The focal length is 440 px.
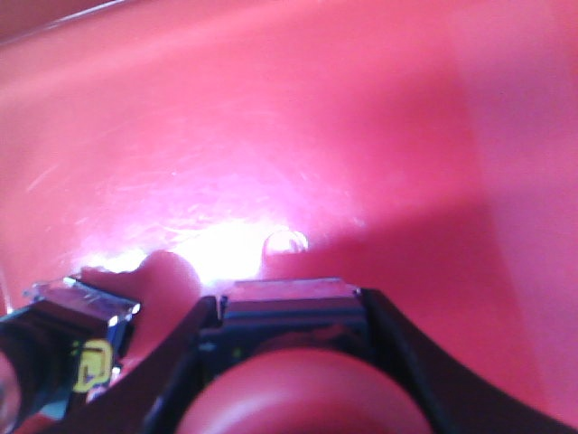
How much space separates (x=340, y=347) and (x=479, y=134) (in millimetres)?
107

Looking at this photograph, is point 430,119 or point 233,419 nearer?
point 233,419

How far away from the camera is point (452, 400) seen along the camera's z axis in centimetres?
6.8

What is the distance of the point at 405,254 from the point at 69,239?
128mm

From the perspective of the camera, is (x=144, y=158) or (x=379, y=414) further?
(x=144, y=158)

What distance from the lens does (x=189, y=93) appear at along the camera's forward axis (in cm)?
17.0

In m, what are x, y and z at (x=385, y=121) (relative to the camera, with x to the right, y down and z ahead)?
(0.036, -0.031, 0.162)

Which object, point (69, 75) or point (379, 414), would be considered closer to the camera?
point (379, 414)

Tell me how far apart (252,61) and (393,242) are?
8.5 cm

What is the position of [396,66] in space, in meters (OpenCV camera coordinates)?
(0.040, -0.051, 0.162)

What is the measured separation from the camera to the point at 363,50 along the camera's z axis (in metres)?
0.163

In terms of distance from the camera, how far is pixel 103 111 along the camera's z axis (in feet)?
0.569

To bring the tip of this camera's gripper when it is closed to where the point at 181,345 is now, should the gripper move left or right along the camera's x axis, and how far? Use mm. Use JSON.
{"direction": "left", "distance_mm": 23}

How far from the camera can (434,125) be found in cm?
16.0

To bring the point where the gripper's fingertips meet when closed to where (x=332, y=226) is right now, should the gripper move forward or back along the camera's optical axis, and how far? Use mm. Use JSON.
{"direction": "forward", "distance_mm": 47}

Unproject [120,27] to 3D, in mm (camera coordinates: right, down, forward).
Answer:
(-63, -68, 172)

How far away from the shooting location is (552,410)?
0.155 meters

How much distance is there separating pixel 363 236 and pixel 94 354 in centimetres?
9.6

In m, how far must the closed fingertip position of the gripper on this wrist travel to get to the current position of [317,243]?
0.052

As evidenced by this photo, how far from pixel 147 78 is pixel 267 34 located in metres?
0.049

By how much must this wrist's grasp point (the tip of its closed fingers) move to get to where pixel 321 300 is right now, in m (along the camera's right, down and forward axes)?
(0.004, -0.013, -0.026)

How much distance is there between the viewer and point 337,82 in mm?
164

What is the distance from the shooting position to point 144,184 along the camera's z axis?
0.172 meters

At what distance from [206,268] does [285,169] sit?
0.048m

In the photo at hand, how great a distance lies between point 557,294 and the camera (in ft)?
0.510
